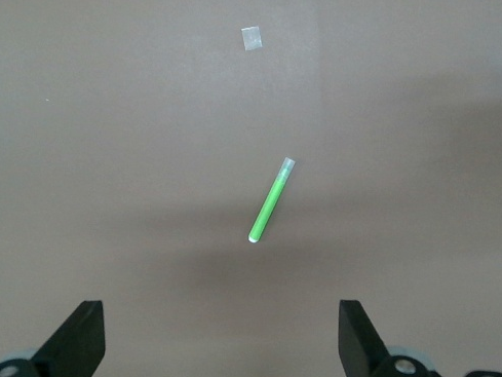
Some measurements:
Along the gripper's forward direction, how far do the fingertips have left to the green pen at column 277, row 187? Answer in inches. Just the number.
16.0
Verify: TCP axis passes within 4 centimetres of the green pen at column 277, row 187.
no
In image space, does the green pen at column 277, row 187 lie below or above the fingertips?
above
